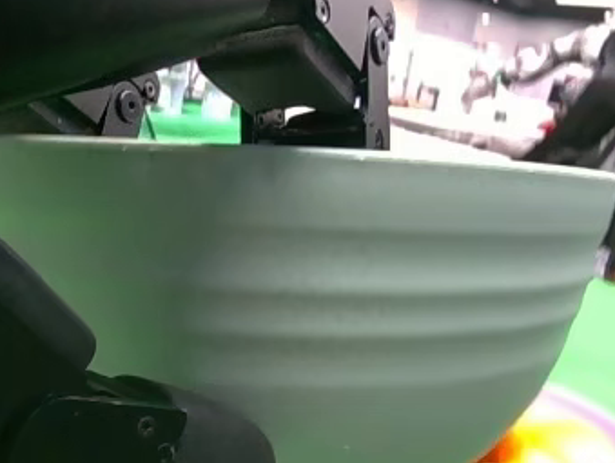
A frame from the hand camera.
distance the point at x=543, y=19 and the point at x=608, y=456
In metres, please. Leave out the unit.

5.92

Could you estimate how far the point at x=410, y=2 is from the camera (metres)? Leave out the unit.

5.80

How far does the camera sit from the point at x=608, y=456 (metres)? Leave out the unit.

0.34

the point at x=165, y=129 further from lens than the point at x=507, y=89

no

